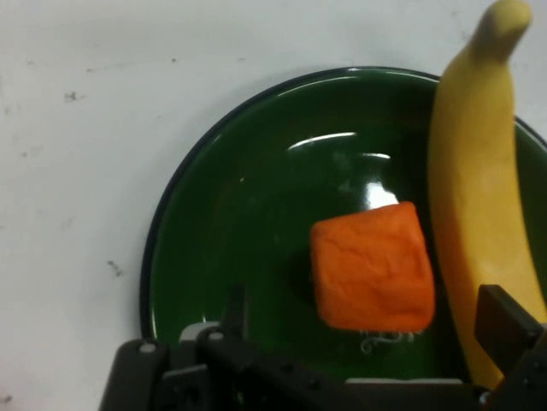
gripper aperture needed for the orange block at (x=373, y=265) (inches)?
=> Roughly 1.9 inches
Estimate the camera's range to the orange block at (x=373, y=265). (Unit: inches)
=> Roughly 8.5 inches
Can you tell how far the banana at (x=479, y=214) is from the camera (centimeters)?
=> Roughly 23.7 centimeters
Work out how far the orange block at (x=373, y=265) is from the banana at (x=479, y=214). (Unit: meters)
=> Roughly 0.060 meters
